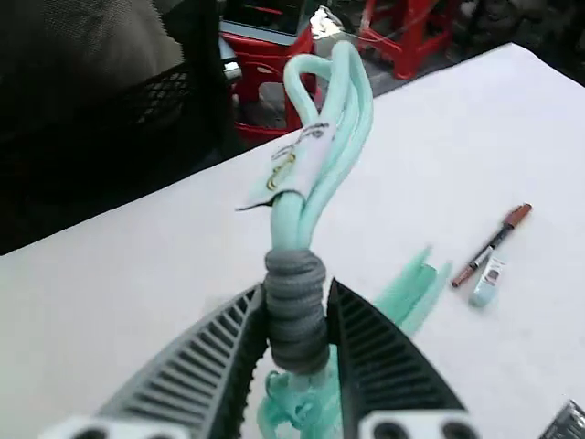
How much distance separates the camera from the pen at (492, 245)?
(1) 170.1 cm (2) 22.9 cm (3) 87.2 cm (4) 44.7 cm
4
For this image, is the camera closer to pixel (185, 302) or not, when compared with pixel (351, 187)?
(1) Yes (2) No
1
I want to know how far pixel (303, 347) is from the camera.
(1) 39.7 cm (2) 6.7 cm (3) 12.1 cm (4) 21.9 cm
3
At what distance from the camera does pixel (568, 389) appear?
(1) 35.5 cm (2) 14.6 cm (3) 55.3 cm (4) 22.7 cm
1
